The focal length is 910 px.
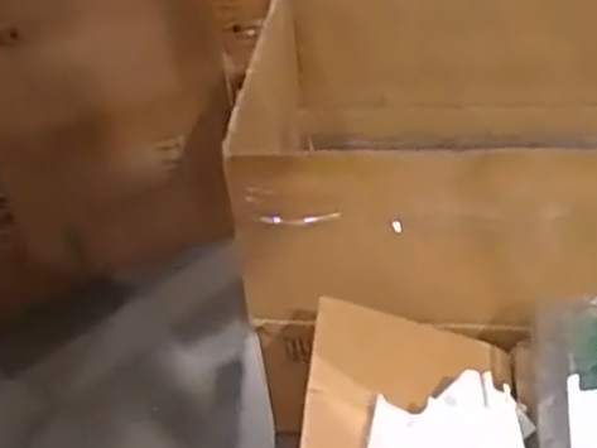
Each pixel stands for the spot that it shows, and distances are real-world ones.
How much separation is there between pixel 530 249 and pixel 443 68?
45.6 cm

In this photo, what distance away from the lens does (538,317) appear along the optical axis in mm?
1051

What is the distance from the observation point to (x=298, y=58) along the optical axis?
150.5cm

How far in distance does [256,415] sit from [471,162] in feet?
2.244

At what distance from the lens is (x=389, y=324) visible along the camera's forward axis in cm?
107.5

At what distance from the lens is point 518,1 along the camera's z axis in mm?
1320

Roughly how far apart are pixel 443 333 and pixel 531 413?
157 mm

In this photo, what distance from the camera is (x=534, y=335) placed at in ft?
3.460

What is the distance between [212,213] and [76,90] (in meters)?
0.414

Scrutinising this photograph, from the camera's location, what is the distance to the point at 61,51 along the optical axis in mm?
1253

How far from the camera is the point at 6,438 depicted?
1.443 m

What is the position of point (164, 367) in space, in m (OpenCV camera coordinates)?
(-0.222, 0.241, 1.519)

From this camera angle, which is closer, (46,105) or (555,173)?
(555,173)

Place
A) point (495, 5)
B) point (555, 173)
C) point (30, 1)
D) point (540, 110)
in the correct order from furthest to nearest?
point (540, 110), point (495, 5), point (30, 1), point (555, 173)

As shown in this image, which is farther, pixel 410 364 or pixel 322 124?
pixel 322 124

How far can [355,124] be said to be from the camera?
1551 millimetres

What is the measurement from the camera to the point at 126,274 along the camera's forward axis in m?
1.651

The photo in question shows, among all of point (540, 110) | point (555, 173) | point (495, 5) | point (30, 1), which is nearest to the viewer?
point (555, 173)

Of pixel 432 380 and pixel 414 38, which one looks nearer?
pixel 432 380

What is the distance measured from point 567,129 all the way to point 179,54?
2.096 feet

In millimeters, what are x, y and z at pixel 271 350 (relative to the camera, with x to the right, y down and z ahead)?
(-34, 164, 1169)

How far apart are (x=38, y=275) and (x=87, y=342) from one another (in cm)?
14.1

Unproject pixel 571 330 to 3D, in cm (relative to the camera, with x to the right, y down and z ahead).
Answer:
(31.4, 12.2, 102.3)
